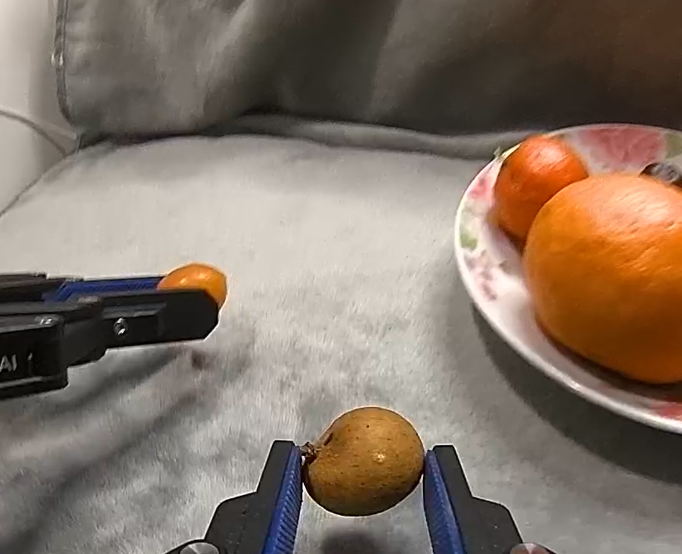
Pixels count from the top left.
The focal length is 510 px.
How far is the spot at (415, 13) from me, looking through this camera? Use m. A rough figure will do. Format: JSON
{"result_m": 0.26}
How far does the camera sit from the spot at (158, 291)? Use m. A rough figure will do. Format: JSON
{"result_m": 0.17}
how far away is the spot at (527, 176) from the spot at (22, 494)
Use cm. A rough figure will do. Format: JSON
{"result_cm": 23}
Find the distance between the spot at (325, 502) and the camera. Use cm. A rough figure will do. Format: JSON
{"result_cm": 11}
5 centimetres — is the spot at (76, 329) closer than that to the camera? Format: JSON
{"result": false}
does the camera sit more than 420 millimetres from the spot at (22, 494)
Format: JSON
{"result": false}
